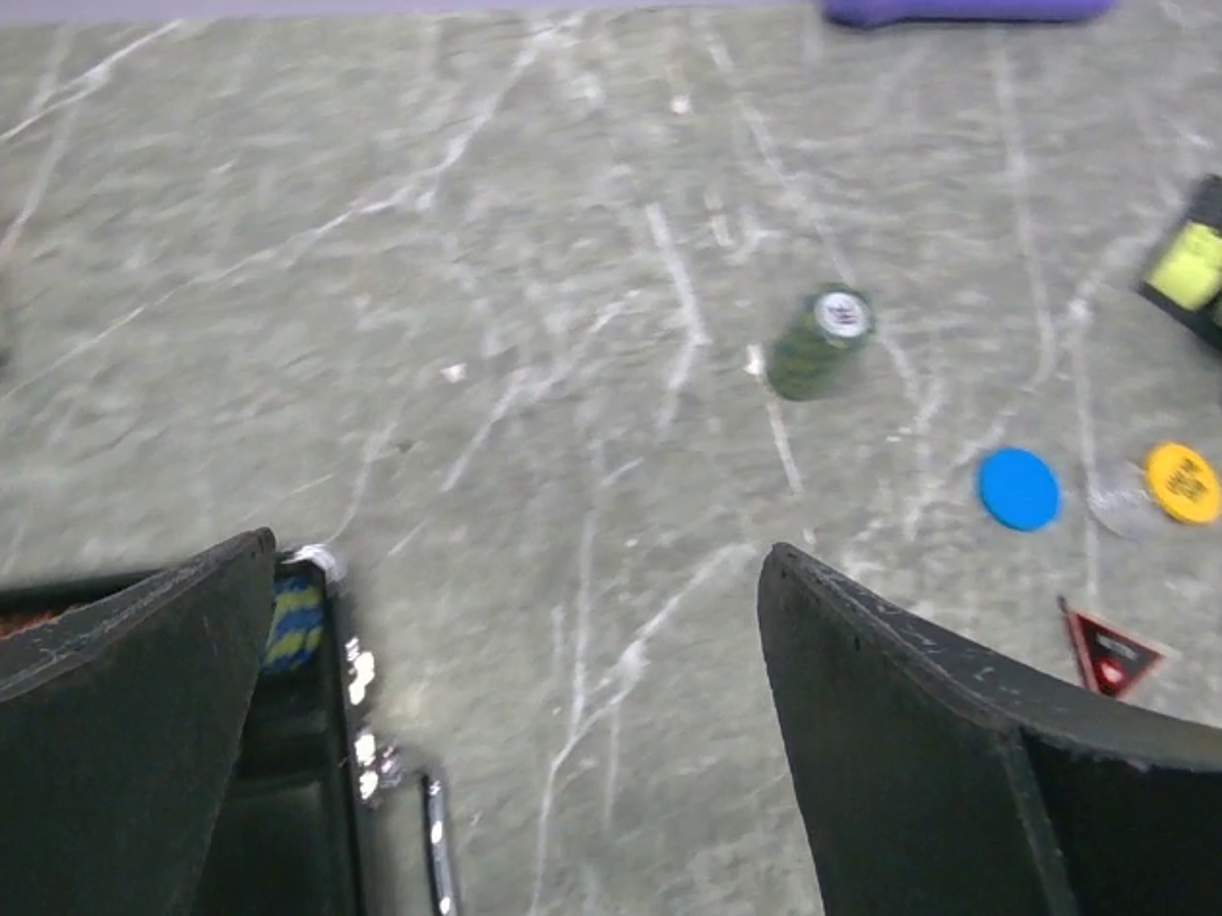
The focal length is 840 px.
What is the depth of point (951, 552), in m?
0.470
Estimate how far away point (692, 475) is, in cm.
46.6
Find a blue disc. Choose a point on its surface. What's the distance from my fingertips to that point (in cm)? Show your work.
Where the fingertips would meet: pixel (513, 554), depth ≈ 14.9 cm
Blue disc: pixel (1019, 494), depth ≈ 48.6 cm
Forward = object depth - fingertip depth = 48.6 - 14.9 = 33.7 cm
Right of the fingertips ≈ 28.2 cm
Down from the fingertips ≈ 0.5 cm
Straight-line distance = √(forward² + right² + down²) = √(33.7² + 28.2² + 0.5²) = 43.9 cm
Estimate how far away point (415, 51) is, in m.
0.548
